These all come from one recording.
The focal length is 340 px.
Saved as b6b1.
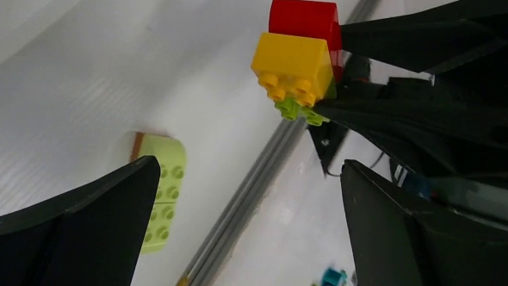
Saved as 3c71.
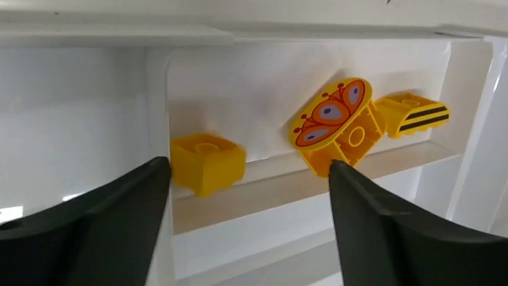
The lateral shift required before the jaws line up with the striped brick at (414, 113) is 11.8 cm to the right.
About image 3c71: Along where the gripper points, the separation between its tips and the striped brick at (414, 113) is 8.3 cm.
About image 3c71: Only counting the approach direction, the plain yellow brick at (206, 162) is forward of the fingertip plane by 1.3 cm.
